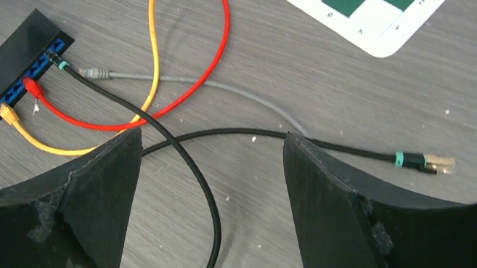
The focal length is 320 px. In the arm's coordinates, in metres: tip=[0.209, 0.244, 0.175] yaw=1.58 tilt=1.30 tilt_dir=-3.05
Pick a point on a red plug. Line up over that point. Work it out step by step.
Red plug: pixel (33, 87)
Spot straight below the gripper: (260, 186)
Offset right in the picture ≈ -0.268 m
Offset up in the picture ≈ 0.122 m
Picture right, in the arm's axes = (cos(yaw), sin(yaw)) = (cos(1.58), sin(1.58)) = (-0.009, 1.000)
Picture up, in the arm's axes = (-sin(yaw), cos(yaw)) = (-1.000, -0.009)
Move = offset right × picture right + offset up × picture up = -0.268 × (-0.009, 1.000) + 0.122 × (-1.000, -0.009) = (-0.120, -0.269) m
Target = tip + move = (0.209, 0.244) + (-0.120, -0.269) = (0.089, -0.025) m
Length of the move = √((-0.120)² + (-0.269)²) = 0.295 m
Lined up already (within 0.02 m)? 0.295 ≥ 0.02, so no
